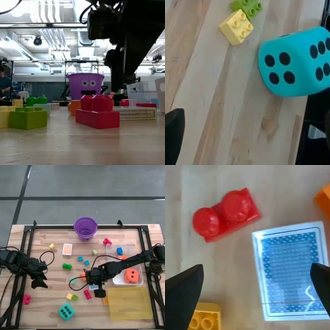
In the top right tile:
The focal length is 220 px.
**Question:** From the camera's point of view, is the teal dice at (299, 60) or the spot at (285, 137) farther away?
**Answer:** The spot at (285, 137)

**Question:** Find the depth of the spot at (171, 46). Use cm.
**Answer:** About 23.0 cm

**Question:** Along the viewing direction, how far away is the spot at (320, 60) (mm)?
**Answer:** About 274 mm

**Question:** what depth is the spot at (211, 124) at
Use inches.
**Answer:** About 10.3 in

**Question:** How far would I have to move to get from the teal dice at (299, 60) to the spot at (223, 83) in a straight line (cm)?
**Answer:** About 9.8 cm

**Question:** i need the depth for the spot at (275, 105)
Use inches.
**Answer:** About 13.3 in

